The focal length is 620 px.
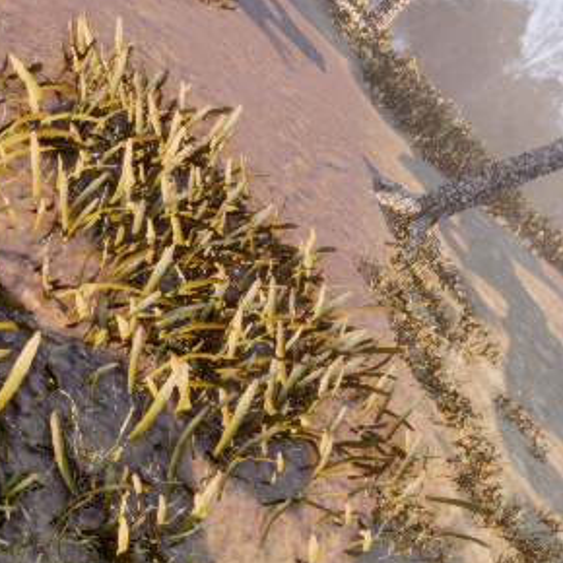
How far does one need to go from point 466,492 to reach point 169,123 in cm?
679

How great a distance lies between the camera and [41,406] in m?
4.30

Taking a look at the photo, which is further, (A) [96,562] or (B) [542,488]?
(B) [542,488]

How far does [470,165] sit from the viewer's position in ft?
86.8

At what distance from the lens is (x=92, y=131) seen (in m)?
7.17

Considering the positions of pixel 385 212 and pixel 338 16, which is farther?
pixel 338 16

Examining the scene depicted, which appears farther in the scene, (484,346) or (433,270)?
(433,270)

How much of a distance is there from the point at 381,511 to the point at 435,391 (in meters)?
3.97

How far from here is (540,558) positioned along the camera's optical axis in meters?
9.85

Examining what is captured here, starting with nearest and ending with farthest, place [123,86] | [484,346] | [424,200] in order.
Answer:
1. [123,86]
2. [484,346]
3. [424,200]

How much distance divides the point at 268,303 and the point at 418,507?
9.69ft

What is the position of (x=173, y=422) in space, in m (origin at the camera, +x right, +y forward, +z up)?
(-0.98, 5.38, -1.27)

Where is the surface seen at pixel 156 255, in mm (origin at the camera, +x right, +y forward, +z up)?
(-1405, 6742, 273)

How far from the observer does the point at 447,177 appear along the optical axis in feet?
79.5

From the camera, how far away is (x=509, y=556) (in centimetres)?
912

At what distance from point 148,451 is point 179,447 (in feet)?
0.93

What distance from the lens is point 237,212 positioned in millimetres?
8423

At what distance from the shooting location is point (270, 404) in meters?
6.34

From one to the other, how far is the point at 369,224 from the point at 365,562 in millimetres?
8537

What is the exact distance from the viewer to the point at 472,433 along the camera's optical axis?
35.8ft

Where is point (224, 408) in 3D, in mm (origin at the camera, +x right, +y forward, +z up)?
(-547, 5613, -1178)

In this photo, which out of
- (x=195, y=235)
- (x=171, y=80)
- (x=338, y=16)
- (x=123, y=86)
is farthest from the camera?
(x=338, y=16)

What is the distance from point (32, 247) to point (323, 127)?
11.7m
